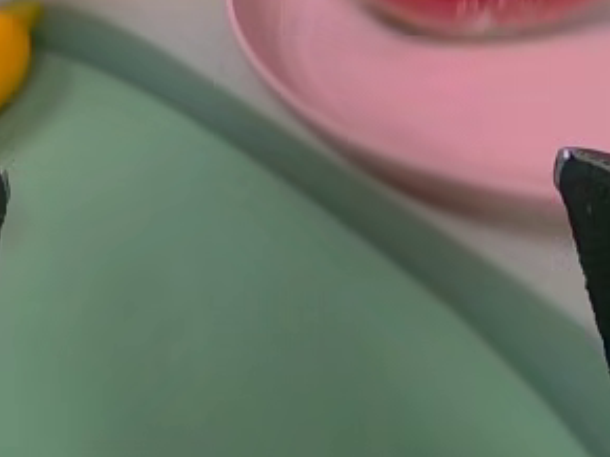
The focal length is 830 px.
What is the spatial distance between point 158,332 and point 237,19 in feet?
0.348

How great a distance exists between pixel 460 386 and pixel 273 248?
55 millimetres

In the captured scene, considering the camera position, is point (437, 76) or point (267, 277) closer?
point (267, 277)

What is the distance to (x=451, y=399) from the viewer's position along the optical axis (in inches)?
7.30

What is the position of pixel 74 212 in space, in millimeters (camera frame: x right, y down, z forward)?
(-62, -4, 218)

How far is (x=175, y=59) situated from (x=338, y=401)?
0.128 m

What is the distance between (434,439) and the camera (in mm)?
179

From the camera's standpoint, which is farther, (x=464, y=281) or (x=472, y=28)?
(x=472, y=28)

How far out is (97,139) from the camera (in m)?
0.235

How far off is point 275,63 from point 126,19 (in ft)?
0.203

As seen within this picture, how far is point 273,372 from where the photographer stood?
18.9 cm

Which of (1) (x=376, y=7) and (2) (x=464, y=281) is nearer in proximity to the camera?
(2) (x=464, y=281)

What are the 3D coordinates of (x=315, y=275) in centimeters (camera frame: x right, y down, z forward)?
(0.2, 1.1, 20.6)

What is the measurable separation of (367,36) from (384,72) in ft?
0.061

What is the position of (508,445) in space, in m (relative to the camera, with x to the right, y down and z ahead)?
(0.040, 0.043, 0.178)

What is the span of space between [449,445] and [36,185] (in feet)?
0.412

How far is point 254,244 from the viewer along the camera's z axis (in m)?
0.212

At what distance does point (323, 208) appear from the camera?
0.219 metres

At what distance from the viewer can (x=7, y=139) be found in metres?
0.235

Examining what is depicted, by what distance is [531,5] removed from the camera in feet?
0.851

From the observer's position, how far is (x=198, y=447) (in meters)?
0.176
